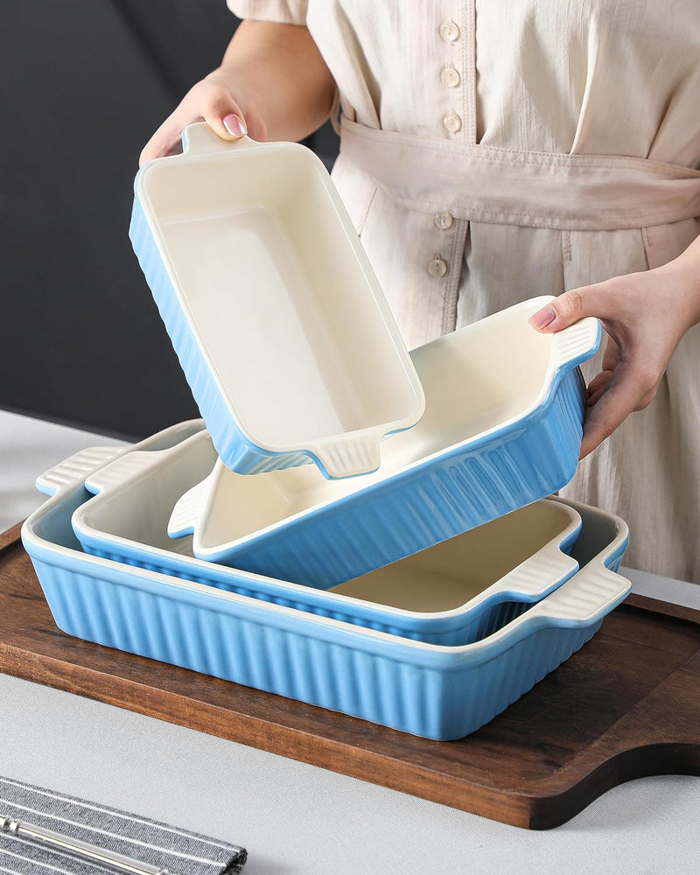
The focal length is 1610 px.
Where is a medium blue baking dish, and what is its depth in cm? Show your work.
Pixel: (311, 638)
Opposite edges: (44, 590), (569, 655)
Span in the image = √((569 - 44)² + (655 - 590)²) = 529 px
True span ≈ 33.0 cm
Depth = focal length · true span / span in the image = 1610 · 33.0 / 529 = 100.4 cm
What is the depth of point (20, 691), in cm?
105.5
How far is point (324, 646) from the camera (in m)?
0.983
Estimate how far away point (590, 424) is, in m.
1.077
